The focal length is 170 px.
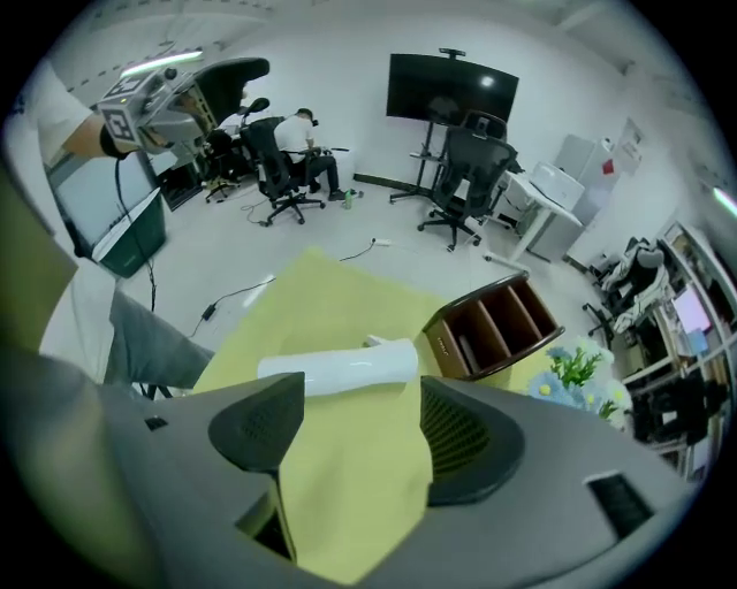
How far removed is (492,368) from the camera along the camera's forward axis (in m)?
0.164

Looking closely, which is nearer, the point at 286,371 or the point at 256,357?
the point at 286,371

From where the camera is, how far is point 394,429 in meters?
0.194

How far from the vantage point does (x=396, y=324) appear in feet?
0.949

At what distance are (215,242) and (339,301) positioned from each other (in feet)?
6.967

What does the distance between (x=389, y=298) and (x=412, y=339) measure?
0.088m

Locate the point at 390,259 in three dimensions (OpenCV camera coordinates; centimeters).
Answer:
(23.7, -27.6, 145.1)

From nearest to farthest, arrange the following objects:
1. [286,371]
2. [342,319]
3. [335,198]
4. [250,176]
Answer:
1. [286,371]
2. [342,319]
3. [335,198]
4. [250,176]

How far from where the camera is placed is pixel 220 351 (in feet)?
0.778

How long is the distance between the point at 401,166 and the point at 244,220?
2.150 meters

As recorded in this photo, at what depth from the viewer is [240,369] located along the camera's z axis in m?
0.224

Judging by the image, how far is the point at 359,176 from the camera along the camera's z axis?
234.9cm

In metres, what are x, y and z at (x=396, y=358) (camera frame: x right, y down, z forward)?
(0.042, 0.083, 0.209)

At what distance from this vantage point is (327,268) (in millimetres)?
361

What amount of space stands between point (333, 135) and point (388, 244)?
194.9cm

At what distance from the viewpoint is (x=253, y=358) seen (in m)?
0.238

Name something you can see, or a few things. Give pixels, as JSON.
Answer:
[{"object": "dark screen", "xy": [451, 86]}]

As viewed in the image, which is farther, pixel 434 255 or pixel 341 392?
pixel 434 255
